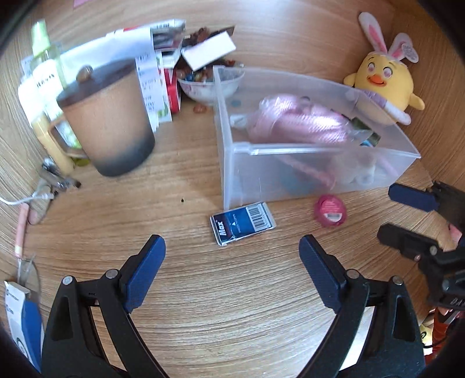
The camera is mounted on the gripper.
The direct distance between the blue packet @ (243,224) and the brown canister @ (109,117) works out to 0.152 m.
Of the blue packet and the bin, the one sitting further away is the blue packet.
